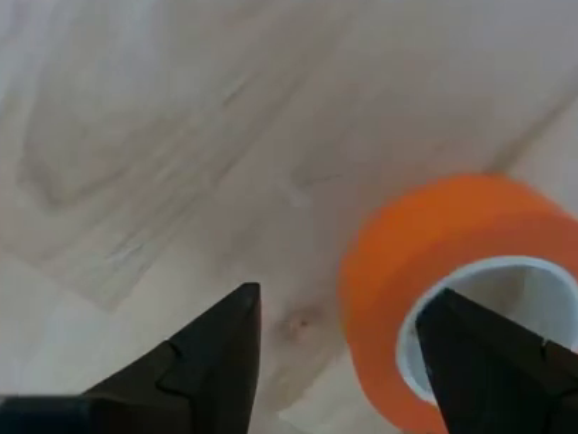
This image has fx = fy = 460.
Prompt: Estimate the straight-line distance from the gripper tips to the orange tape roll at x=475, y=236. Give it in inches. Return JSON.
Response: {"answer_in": 1.4}

